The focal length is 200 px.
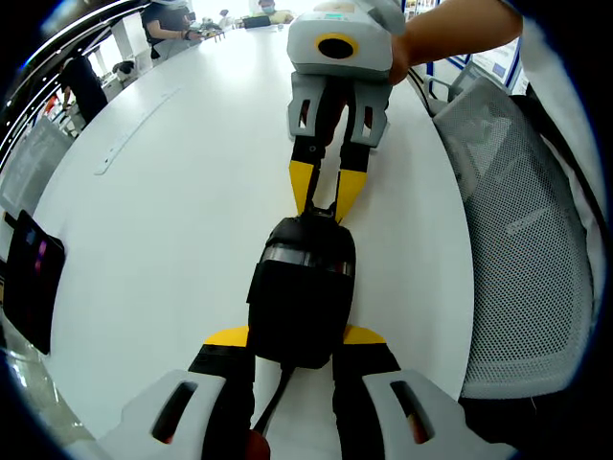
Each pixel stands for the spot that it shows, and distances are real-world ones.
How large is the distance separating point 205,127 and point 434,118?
40.6 cm

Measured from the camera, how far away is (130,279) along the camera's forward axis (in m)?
0.162

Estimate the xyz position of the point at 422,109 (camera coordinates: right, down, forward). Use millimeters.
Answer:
(246, -249, 299)

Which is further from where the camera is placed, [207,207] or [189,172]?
[189,172]

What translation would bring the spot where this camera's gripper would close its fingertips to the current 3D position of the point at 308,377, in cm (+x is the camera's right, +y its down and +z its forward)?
(0.2, 5.6, 1.7)

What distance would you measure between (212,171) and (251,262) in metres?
0.127

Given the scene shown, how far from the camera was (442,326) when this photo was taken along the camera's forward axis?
146mm

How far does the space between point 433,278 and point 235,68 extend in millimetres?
625

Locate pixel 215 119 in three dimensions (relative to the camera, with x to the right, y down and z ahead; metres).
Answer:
(-0.141, -0.185, 0.272)

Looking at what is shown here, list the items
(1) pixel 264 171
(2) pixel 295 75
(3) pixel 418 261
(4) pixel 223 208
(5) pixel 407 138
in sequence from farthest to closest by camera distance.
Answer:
(5) pixel 407 138, (1) pixel 264 171, (4) pixel 223 208, (3) pixel 418 261, (2) pixel 295 75

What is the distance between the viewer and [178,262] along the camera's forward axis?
0.173m

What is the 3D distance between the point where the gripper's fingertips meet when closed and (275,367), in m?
0.057

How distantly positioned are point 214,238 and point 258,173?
86 millimetres

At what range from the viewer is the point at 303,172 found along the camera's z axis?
6.51 inches

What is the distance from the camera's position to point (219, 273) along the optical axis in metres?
0.169

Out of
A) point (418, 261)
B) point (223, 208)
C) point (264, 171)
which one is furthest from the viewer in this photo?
point (264, 171)

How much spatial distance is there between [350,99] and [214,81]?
413mm

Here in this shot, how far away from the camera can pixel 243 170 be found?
0.220 meters

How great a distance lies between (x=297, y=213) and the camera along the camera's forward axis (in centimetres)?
19.3

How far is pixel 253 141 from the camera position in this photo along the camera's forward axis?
0.242m

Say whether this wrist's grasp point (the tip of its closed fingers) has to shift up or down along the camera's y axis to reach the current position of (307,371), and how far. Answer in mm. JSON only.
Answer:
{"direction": "down", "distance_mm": 51}

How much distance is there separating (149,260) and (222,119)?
23.5 cm

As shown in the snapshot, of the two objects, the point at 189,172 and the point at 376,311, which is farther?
the point at 189,172

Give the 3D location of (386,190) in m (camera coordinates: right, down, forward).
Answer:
(0.095, -0.047, 0.209)

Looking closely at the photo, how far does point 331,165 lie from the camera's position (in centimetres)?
22.2

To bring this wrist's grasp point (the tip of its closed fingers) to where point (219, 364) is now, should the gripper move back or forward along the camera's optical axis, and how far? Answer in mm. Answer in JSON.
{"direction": "back", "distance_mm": 47}
